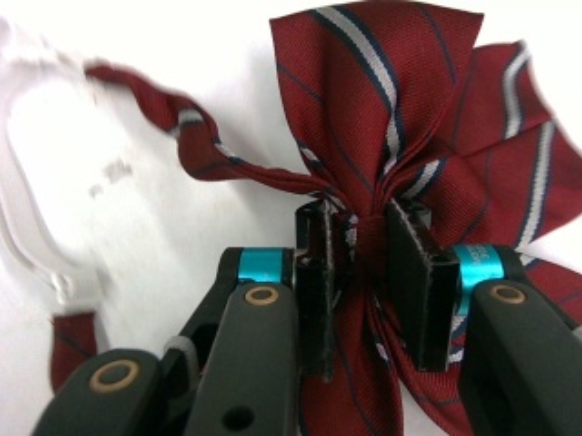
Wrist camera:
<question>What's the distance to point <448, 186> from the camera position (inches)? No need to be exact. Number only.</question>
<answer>3</answer>
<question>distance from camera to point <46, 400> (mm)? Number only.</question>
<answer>128</answer>
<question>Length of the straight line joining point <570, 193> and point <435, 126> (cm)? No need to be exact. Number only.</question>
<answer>4</answer>
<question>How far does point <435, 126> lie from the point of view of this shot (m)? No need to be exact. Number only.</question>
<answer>0.08</answer>
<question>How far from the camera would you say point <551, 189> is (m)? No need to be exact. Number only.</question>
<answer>0.09</answer>
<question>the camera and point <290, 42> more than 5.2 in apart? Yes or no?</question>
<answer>no</answer>
